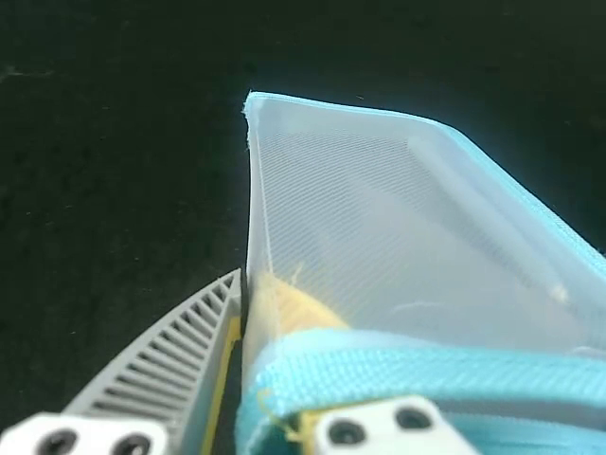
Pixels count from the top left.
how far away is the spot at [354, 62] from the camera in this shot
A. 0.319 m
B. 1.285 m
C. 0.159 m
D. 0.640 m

A

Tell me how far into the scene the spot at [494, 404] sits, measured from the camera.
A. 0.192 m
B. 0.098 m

B

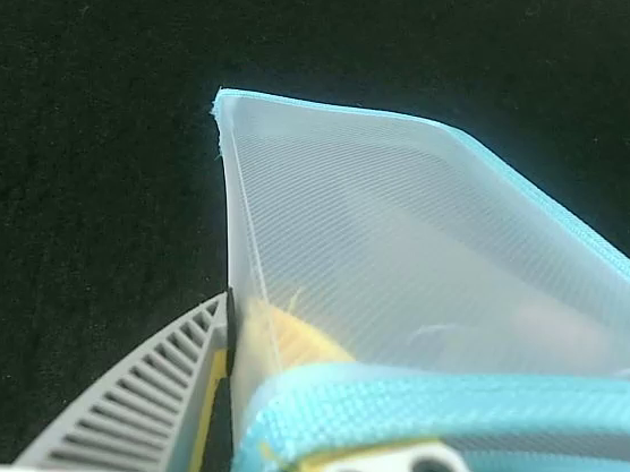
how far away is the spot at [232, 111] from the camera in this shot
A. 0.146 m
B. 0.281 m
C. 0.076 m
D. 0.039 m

B

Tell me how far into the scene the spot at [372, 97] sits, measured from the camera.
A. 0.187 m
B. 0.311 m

B

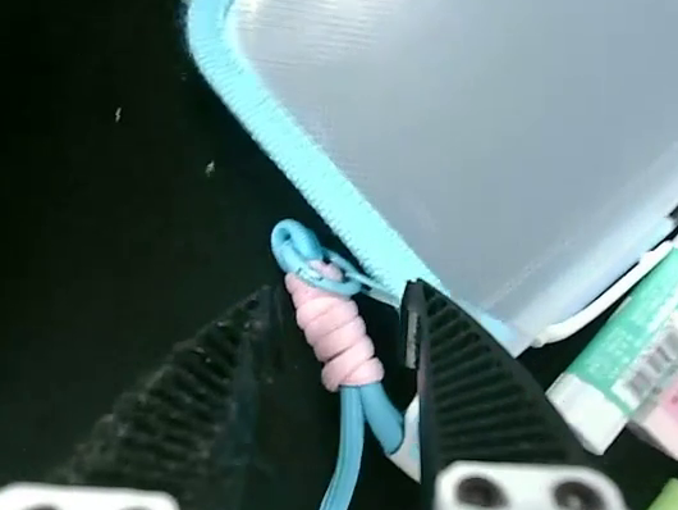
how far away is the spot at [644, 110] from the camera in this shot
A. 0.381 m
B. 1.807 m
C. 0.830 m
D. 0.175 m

D

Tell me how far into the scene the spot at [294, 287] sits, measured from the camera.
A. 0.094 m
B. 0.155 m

B

